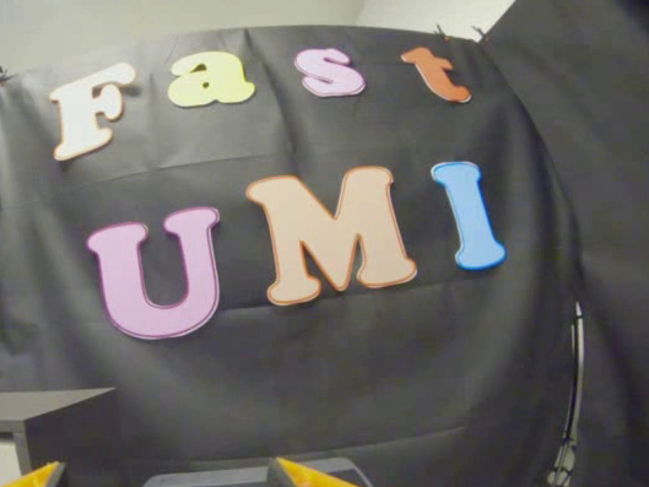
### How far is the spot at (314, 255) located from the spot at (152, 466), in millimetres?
roughly 622 millimetres

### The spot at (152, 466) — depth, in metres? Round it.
roughly 0.66 metres

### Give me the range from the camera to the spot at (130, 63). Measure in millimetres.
roughly 970 millimetres

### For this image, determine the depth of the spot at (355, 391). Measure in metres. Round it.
roughly 0.79 metres

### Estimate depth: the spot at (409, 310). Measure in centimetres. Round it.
roughly 86 centimetres

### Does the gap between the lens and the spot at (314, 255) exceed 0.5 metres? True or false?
true

